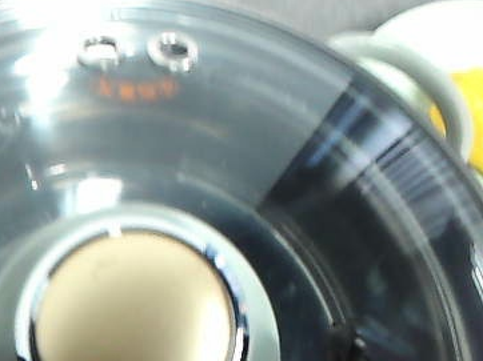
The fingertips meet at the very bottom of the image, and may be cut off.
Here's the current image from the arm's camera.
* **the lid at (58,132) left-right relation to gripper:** left
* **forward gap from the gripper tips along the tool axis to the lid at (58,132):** 0.112 m
